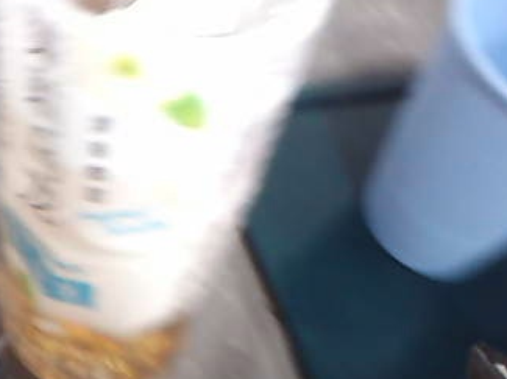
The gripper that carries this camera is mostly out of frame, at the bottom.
the blue cup at x=457, y=187 ahead of fingertips along the approach axis - 141 millimeters
the blue cup at x=457, y=187 lateral offset from the gripper axis - right: 79 millimeters
the dark tray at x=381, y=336 approach depth from fingertips - 147 millimeters
lateral correction for the dark tray - right: 57 millimeters
